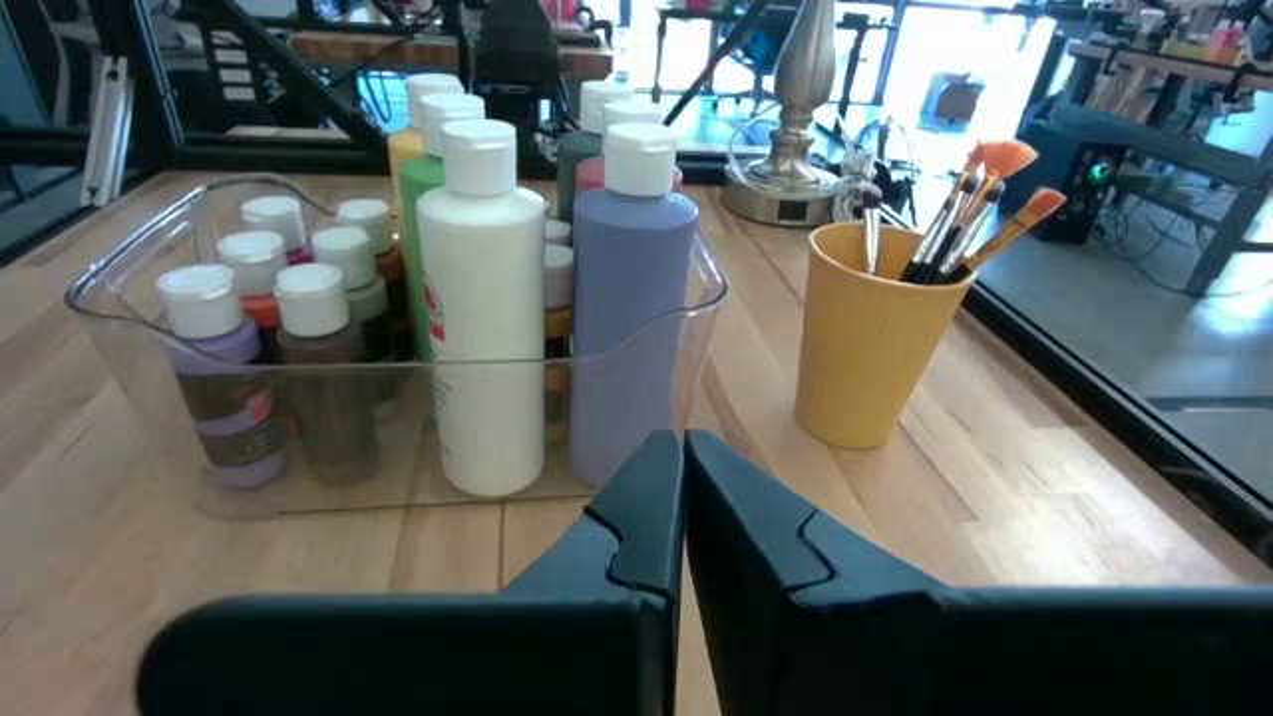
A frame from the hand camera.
Which side of the lilac bottle at pixel [633, 219] is the matte yellow-orange cup at pixel [878, 319] on in the image, left or right?
Answer: right
With an aperture of 3cm, is the gripper wide enough for the white bottle at pixel [480, 217]?
Answer: no
To place the white bottle at pixel [480, 217] at the matte yellow-orange cup at pixel [878, 319], which direction across the image would it travel, left or right?
Answer: right
